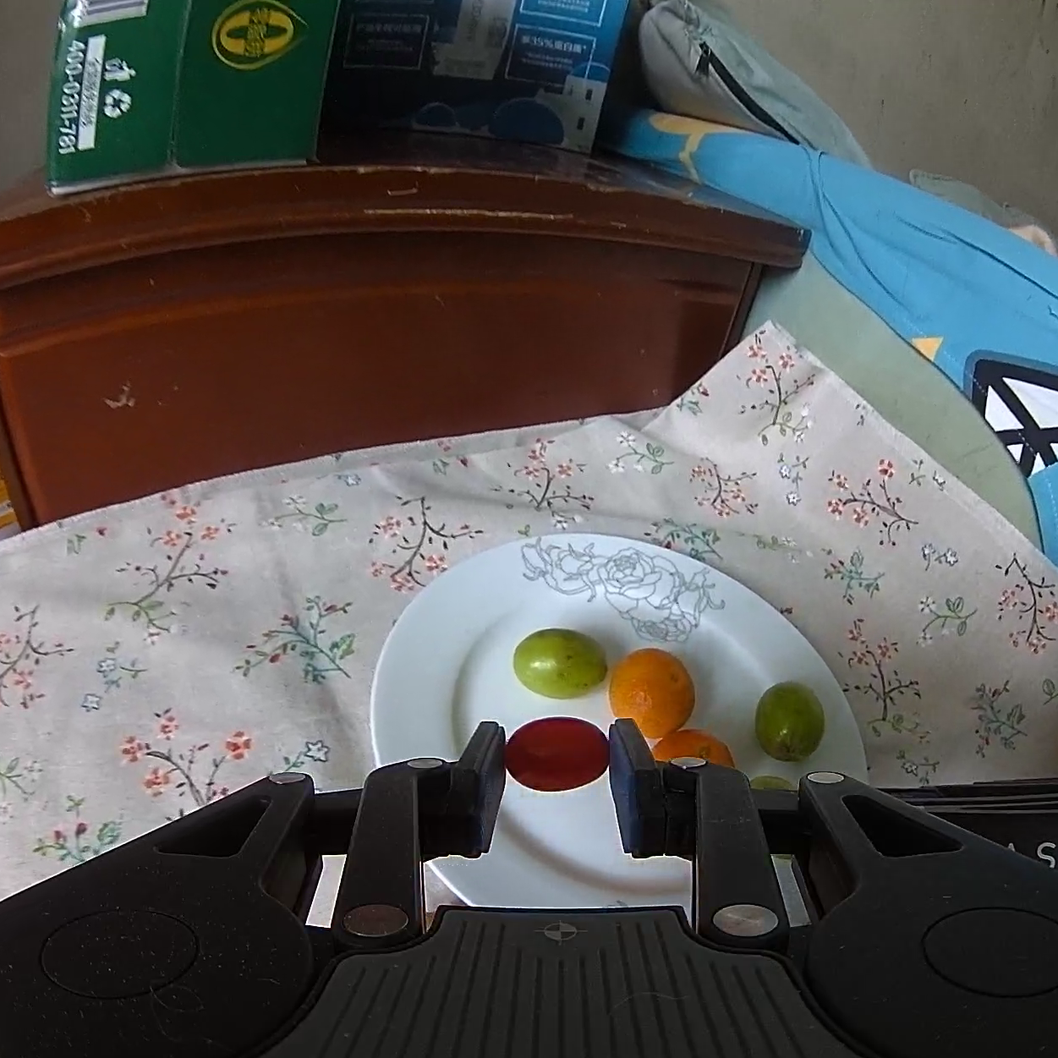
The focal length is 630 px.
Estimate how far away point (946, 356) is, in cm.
28.8
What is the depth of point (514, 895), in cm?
17.7
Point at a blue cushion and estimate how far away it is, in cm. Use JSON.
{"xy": [1026, 338], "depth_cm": 24.5}
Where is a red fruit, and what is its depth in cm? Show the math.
Pixel: (557, 753)
Edges: (556, 716), (556, 792)
Size in the image = 792 - 716 = 76 px
Physical size ~ 1.8 cm
Depth = focal length * physical size / size in the image = 630 * 1.8 / 76 = 14.9 cm
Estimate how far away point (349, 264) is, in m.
0.240
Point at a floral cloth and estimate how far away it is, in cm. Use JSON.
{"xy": [138, 643], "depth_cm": 21.9}
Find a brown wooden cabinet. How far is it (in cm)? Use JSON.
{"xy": [357, 338], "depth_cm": 27.1}
